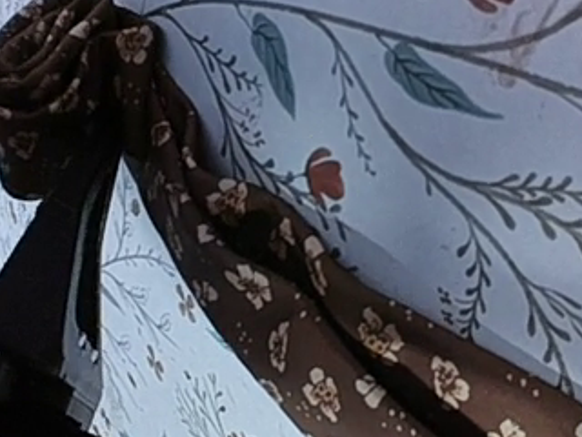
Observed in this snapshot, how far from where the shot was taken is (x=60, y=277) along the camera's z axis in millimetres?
128

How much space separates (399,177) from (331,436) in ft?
0.19

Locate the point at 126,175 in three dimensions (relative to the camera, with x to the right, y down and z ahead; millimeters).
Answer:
(-56, -14, 206)

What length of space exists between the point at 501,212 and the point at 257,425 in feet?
0.37

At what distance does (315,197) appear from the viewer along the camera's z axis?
0.12 metres

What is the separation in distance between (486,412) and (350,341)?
3.2 cm

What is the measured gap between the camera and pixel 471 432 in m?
0.10

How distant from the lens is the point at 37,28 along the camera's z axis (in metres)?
0.16

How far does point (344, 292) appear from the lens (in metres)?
0.12

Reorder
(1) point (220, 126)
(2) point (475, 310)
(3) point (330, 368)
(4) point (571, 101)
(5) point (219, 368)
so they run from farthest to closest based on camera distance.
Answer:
1. (5) point (219, 368)
2. (1) point (220, 126)
3. (3) point (330, 368)
4. (2) point (475, 310)
5. (4) point (571, 101)

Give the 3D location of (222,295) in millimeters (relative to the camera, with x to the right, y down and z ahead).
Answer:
(-16, 18, 145)

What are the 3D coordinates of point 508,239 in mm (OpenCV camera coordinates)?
(32, 3, 89)

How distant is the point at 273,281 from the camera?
132mm

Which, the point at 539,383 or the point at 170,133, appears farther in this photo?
the point at 170,133

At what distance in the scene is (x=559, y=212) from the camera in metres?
0.08

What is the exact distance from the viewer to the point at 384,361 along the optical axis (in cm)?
11.4

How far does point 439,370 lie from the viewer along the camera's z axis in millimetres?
105

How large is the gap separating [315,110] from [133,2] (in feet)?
0.29

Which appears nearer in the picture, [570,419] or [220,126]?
[570,419]

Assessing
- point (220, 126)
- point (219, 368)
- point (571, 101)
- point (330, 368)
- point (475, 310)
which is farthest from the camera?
point (219, 368)

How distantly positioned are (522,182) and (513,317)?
22 millimetres

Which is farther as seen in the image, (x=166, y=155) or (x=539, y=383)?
(x=166, y=155)

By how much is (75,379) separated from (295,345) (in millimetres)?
51
